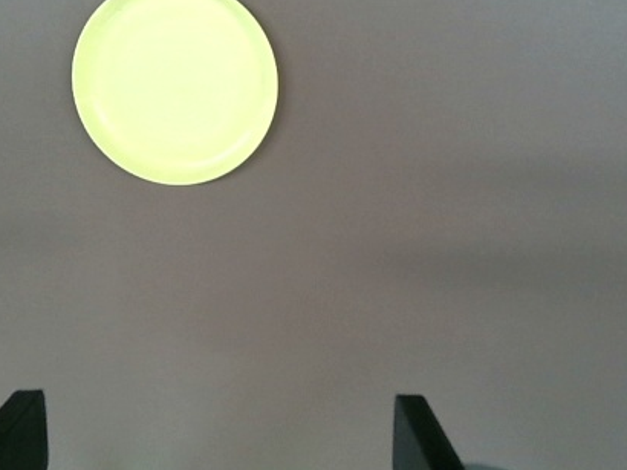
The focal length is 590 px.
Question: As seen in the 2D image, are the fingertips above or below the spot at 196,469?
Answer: above

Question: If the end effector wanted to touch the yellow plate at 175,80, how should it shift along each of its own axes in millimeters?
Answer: left 69 millimetres, up 119 millimetres, forward 402 millimetres

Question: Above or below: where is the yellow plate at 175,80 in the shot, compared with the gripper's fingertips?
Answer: above

